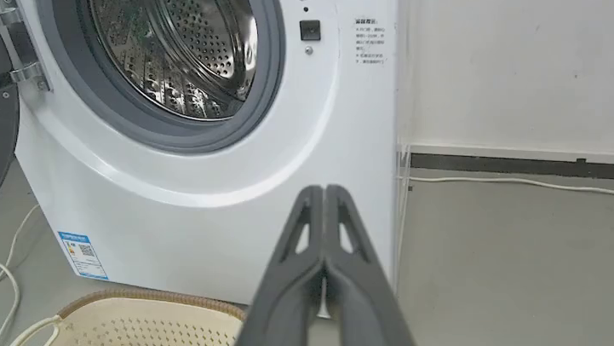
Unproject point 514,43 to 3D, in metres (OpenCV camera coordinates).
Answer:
(0.444, -0.279, 0.882)

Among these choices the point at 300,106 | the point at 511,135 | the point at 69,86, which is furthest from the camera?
the point at 511,135

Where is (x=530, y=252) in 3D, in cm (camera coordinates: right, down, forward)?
(43.4, 15.5, 80.3)

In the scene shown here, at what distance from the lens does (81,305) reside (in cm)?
58.7

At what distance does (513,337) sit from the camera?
0.652 m

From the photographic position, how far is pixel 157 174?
0.633m

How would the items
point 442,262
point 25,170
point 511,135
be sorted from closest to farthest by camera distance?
point 25,170 → point 442,262 → point 511,135

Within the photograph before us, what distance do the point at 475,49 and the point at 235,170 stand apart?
632 millimetres

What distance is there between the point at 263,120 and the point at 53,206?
1.443 ft

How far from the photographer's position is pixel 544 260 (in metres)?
0.783

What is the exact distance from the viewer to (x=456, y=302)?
0.725m

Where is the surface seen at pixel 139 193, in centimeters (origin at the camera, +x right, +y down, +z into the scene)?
(-25.7, 3.0, 64.2)

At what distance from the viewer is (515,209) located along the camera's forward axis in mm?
922

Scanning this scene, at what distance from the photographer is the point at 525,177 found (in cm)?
101.1

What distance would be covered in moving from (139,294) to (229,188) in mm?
197

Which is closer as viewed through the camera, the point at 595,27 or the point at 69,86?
the point at 69,86

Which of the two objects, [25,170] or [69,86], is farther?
[25,170]

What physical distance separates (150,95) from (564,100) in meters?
0.858

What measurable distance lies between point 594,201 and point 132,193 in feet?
3.112

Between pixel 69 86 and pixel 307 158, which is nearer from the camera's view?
pixel 307 158

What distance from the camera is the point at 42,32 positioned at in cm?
56.3

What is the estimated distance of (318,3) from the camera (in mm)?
439

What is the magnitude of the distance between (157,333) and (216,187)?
0.767ft
